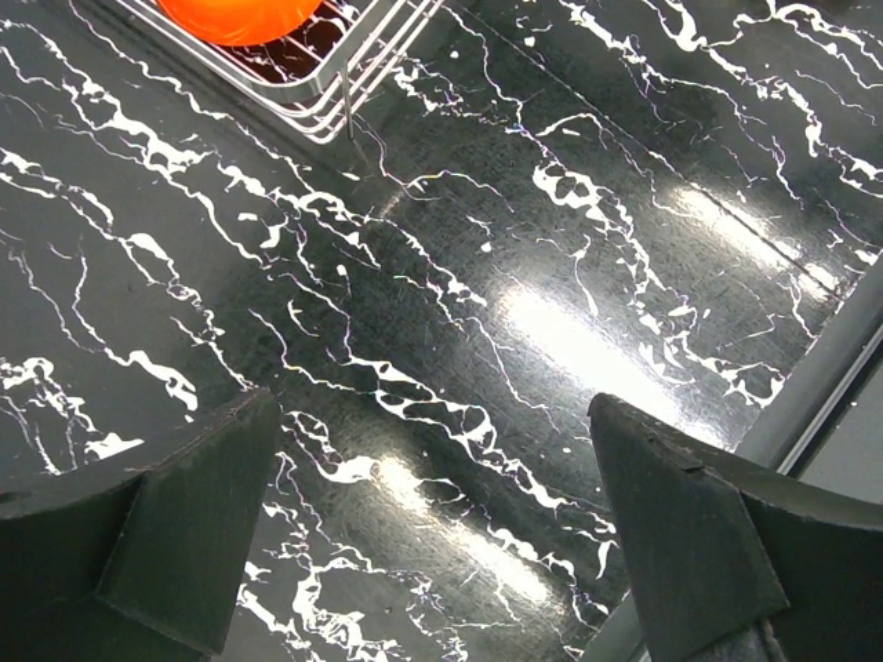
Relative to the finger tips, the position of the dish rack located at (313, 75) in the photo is higher.
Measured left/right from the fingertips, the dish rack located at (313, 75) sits 0.053 meters left.
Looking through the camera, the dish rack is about 0.224 meters away.
